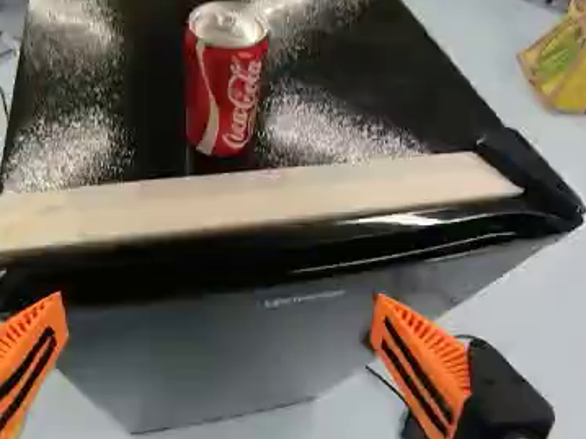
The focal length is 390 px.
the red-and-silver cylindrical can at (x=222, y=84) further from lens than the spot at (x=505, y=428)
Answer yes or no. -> Yes
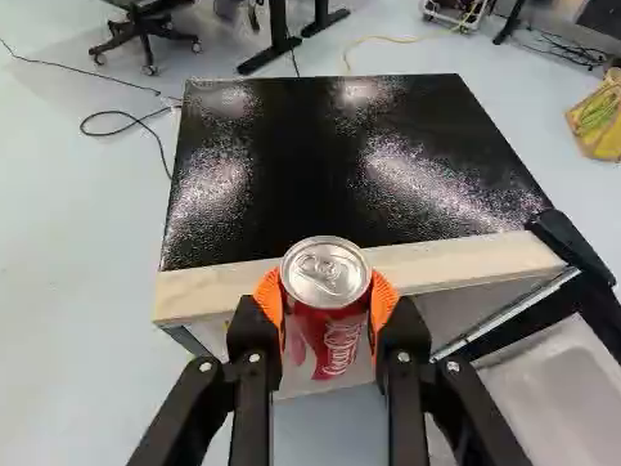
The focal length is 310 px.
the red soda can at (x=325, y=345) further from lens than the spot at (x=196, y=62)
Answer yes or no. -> No
